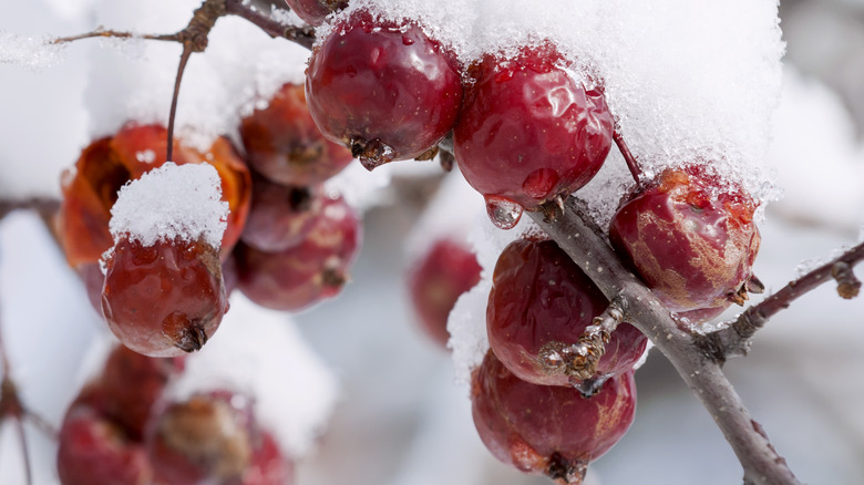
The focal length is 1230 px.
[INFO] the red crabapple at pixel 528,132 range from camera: 5 inches
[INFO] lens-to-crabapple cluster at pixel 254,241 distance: 7 inches
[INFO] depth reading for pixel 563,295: 5 inches
